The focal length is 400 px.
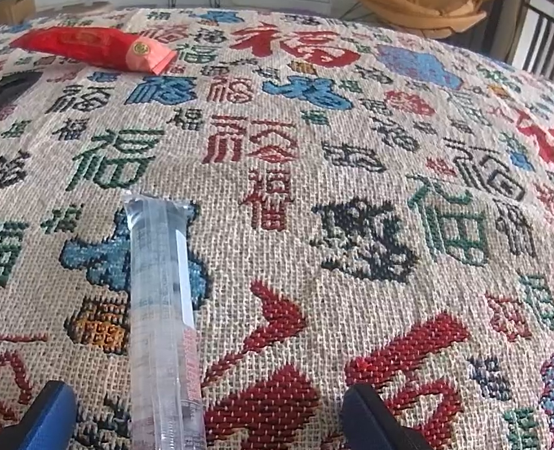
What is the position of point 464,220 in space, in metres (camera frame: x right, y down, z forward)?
(0.093, -0.005, 0.183)

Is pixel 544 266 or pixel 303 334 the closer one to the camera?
pixel 303 334

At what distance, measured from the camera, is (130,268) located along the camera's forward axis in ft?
0.457

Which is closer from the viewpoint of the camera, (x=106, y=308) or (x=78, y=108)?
(x=106, y=308)

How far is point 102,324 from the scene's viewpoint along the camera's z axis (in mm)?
123

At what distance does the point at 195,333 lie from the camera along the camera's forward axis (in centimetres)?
12.1

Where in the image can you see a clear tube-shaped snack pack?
(169, 390)

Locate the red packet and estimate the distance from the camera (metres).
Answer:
[94,46], 0.258 metres

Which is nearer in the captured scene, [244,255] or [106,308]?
[106,308]

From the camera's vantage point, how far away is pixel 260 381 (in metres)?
0.116

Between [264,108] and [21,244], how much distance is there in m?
0.159

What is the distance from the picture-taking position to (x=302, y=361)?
124mm

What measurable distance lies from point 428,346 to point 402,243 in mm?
51

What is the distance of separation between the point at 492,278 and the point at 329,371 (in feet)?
0.316

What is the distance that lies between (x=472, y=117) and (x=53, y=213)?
300 millimetres

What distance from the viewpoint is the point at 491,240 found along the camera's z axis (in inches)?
7.04

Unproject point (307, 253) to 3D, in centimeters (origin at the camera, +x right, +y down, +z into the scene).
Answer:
(1.2, 1.1, 15.9)

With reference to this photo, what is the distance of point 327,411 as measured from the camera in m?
0.113

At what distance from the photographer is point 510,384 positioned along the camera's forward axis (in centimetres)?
12.6
